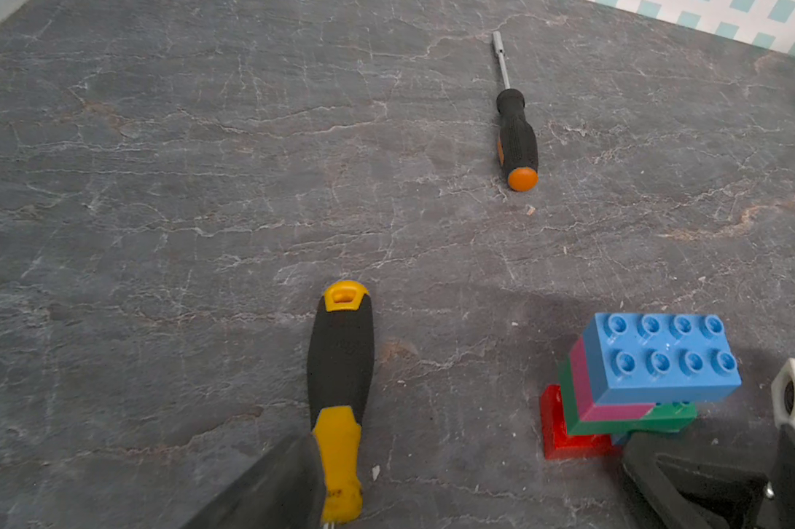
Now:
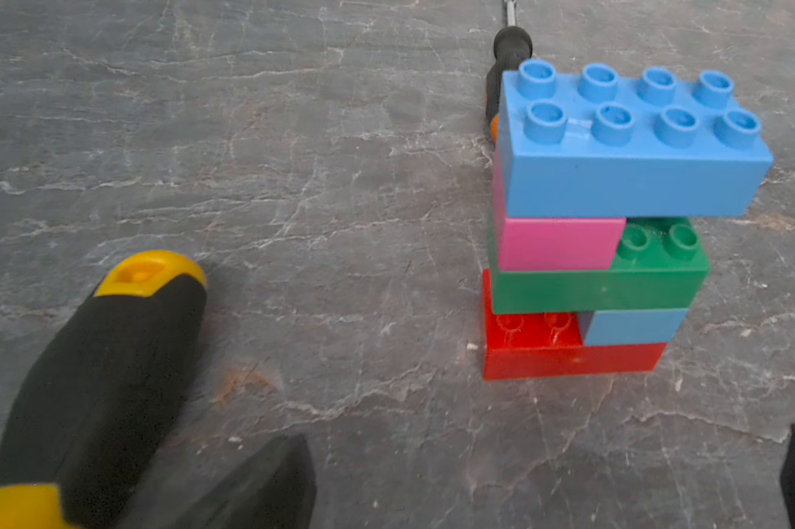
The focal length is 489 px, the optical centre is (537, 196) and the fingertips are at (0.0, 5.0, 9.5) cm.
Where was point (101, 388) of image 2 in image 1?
[352, 359]
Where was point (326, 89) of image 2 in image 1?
[383, 141]
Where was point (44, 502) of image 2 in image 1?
[347, 413]
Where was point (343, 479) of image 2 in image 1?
[462, 398]
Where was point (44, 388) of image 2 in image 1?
[320, 361]
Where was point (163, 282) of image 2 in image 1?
[360, 300]
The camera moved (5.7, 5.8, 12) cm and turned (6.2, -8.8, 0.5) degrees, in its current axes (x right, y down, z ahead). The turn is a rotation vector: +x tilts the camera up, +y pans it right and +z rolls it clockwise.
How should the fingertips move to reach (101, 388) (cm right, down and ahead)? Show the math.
Match in image 1: (352, 359)
Lens distortion: small
With the camera's turn undone = (352, 359) rotated by (-6.2, 8.8, -0.5) degrees = (430, 413)
Parallax in x = 430 - 101 = 329 px
Pixels from centre = 430 - 537 = -107 px
Depth = (focal length * move right - pixels from centre * move ahead) / parallax = (489 * 5.7 - (-107) * 12) / 329 = (2787.3 - (-1284)) / 329 = 4071.3 / 329 = 12.4 cm
Right of the camera ≈ -11.1 cm
Down from the camera ≈ 4.6 cm
Offset = (right, down, depth) - fingertips = (-11.1, 4.6, 12.4) - (0.0, 5.0, 9.5) = (-11.1, -0.4, 2.9) cm
Would closing now pinch that exact spot? no
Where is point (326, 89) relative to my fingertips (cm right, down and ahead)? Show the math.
Match in image 1: (383, 141)
Lens distortion: small
With the camera's turn undone = (383, 141) rotated by (-6.2, 8.8, -0.5) degrees = (463, 196)
Parallax in x = 463 - 326 = 137 px
Pixels from centre = 463 - 537 = -74 px
Depth = (focal length * move right - pixels from centre * move ahead) / parallax = (489 * 5.7 - (-74) * 12) / 137 = (2787.3 - (-888)) / 137 = 3675.3 / 137 = 26.8 cm
Right of the camera ≈ -11.6 cm
Down from the camera ≈ -5.5 cm
Offset = (right, down, depth) - fingertips = (-11.6, -5.5, 26.8) - (0.0, 5.0, 9.5) = (-11.6, -10.5, 17.3) cm
Would closing now pinch that exact spot? no
